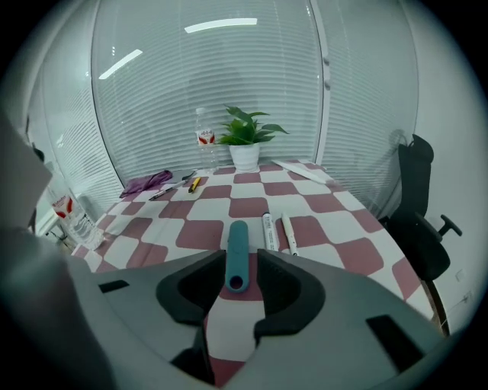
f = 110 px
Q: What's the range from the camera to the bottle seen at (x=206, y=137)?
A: 13.8 in.
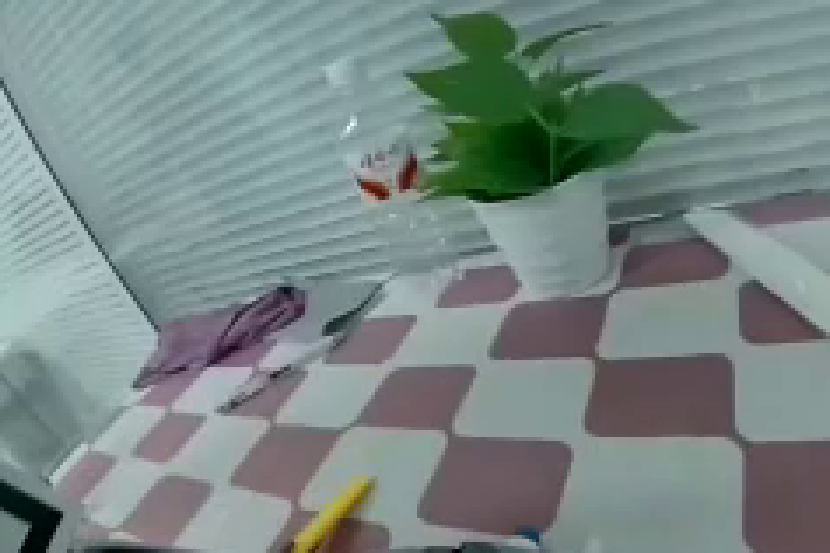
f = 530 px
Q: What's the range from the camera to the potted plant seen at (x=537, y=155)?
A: 14.6 in.
